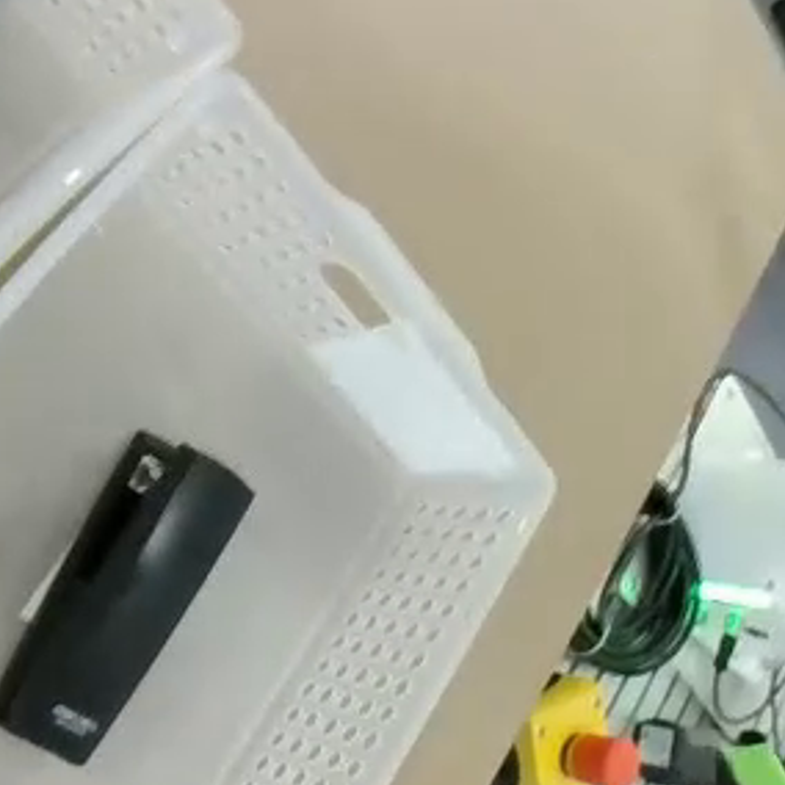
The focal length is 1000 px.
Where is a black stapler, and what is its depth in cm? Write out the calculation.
Location: (153, 537)
Opposite edges: (35, 743), (200, 455)
Size in pixels = sqrt((200 - 35)^2 + (743 - 455)^2) = 332 px
Real size: about 10.9 cm
Depth = focal length * real size / size in pixels = 1000 * 10.9 / 332 = 32.8 cm
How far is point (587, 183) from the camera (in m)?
0.532
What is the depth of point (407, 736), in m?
0.360
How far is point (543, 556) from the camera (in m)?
0.517
